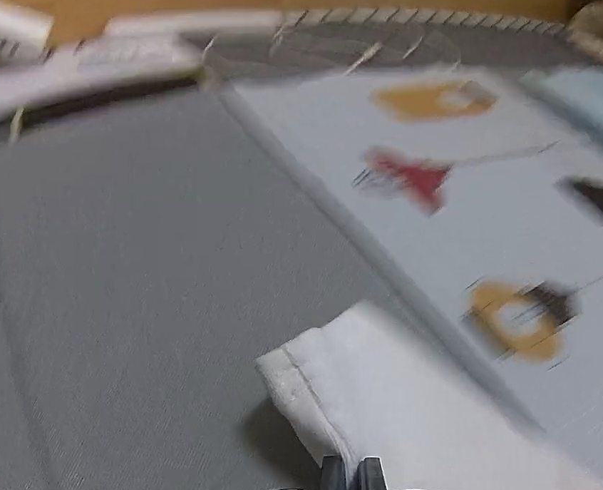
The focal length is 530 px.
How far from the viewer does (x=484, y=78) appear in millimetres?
562

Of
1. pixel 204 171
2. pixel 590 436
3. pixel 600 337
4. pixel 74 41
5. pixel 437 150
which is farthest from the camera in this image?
pixel 74 41

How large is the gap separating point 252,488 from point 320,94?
364mm

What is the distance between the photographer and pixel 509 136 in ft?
1.498

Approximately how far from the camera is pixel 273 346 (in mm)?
253

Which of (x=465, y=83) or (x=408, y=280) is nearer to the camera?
(x=408, y=280)

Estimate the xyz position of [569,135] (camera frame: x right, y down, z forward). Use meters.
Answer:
(0.266, -0.121, 0.485)

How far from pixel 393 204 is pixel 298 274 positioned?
0.316ft

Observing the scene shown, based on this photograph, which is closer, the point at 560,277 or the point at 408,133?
the point at 560,277

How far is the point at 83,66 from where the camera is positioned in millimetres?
463

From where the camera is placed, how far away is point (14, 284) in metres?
0.272

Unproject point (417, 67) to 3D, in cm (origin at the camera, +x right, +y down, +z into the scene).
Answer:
(12.2, -19.9, 55.4)

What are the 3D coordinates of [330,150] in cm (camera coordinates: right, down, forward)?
(2.1, -7.1, 39.7)

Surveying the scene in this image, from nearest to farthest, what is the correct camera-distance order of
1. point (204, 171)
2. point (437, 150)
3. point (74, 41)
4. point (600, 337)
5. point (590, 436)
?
point (590, 436)
point (600, 337)
point (204, 171)
point (437, 150)
point (74, 41)

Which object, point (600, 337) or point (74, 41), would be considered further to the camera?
point (74, 41)

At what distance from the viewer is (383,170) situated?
0.383m

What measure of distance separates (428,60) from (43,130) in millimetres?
410

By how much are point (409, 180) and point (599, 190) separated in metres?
0.184

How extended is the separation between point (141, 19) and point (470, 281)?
0.449 meters

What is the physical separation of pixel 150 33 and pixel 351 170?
308mm

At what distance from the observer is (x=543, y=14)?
760 mm

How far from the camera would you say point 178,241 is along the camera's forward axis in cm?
30.6

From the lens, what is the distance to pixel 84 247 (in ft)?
0.973
